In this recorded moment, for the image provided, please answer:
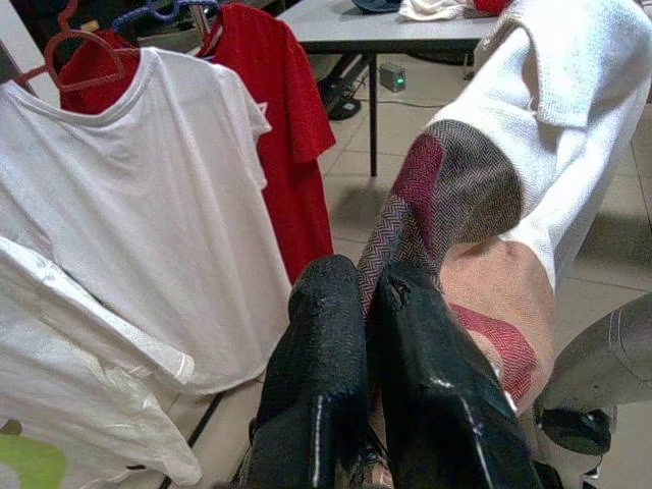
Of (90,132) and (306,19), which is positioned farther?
(306,19)

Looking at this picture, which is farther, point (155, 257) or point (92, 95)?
point (155, 257)

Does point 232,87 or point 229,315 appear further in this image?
point 229,315

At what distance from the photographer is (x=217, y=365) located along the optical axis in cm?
95.9

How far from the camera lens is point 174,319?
2.676ft

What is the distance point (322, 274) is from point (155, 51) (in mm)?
551

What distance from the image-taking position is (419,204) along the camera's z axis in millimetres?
99

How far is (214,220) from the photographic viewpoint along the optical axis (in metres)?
0.71

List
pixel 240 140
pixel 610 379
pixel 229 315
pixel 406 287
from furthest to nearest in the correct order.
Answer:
pixel 229 315 → pixel 240 140 → pixel 610 379 → pixel 406 287

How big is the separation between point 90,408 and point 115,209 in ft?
0.92

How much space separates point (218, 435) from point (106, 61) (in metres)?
0.82

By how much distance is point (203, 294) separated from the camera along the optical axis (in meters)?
0.80

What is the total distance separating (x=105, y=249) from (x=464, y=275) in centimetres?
65.9

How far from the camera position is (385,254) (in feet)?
0.30

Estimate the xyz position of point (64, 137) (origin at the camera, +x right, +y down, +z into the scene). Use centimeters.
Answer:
(-34.2, -14.1, 53.8)

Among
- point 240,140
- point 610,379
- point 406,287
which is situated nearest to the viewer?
point 406,287

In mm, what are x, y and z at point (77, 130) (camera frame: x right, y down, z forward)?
(-324, -148, 536)

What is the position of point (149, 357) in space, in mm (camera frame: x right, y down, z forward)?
(-191, 120, 444)

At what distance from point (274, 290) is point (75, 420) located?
1.388 feet

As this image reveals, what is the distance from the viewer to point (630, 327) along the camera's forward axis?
1.449 ft

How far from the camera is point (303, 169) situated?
2.695 ft

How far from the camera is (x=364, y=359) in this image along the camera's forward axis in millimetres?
64

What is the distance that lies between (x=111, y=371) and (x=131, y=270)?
0.876ft
